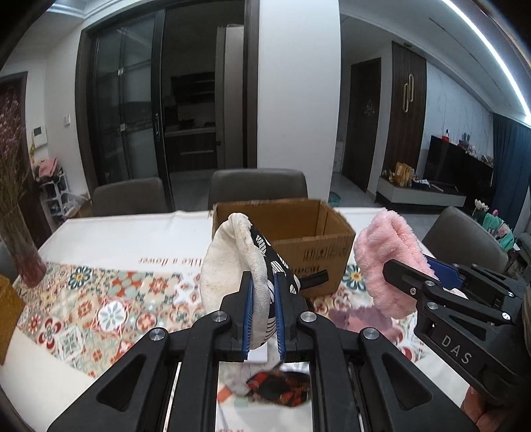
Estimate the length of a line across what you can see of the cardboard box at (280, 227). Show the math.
Actual size ≈ 24.0 cm
Opposite edges: (240, 201), (344, 269)
Size in pixels = √((344 - 240)² + (269 - 201)²) = 124 px
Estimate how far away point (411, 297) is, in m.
0.121
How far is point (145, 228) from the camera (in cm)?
60.1
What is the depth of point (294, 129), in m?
1.324
